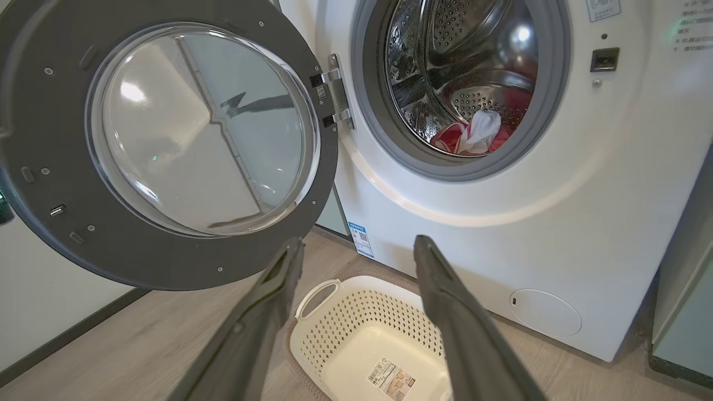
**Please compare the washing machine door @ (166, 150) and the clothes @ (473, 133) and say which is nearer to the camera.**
The washing machine door

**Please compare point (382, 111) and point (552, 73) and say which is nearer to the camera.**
Point (552, 73)

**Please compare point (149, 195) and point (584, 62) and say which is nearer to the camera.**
Point (584, 62)

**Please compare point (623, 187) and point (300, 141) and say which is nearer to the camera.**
Point (623, 187)

